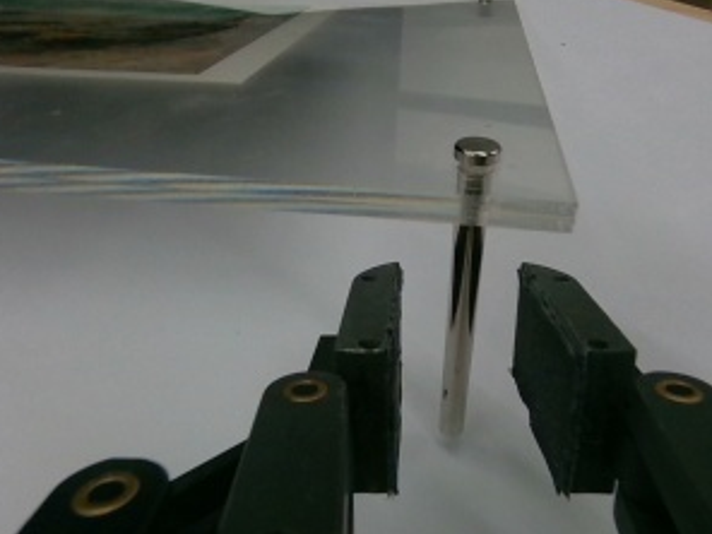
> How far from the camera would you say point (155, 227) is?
about 19.3 cm
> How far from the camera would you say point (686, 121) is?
about 19.6 cm
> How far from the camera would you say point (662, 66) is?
about 22.4 cm
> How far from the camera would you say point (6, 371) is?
about 15.9 cm
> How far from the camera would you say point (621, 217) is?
about 16.7 cm
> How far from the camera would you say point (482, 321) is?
about 14.7 cm
